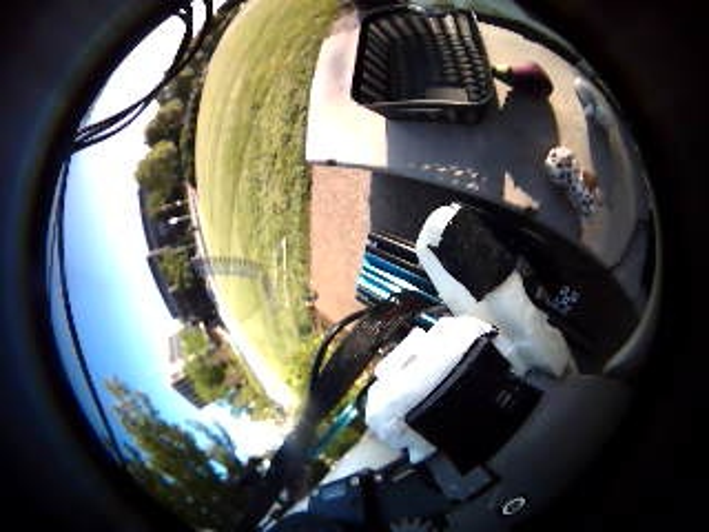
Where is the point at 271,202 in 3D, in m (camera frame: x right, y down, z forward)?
(-0.993, -0.723, 1.865)

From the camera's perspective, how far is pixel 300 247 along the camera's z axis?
1.751 meters

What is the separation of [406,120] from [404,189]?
0.597 m

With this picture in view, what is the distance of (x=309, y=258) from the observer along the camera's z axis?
1.764 meters

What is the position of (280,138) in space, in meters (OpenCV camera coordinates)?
(-0.748, -1.278, 1.401)

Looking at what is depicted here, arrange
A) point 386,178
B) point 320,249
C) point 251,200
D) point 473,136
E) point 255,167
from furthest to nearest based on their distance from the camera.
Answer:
point 251,200 → point 255,167 → point 320,249 → point 386,178 → point 473,136

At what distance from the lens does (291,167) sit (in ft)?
4.696

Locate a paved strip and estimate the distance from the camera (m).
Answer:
(333,231), 1.410 m

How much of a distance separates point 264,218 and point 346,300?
158.4cm

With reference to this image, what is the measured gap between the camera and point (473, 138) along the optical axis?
27.7cm

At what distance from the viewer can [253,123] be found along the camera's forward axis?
5.384 ft

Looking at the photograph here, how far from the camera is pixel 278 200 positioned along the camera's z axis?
5.734 feet

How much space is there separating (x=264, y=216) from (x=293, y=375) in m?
2.002

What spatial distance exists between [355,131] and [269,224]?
1.977 metres

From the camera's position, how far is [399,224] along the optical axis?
3.355 feet

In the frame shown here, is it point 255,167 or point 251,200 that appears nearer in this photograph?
point 255,167

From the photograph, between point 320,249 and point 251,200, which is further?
point 251,200

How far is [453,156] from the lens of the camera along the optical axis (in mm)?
326
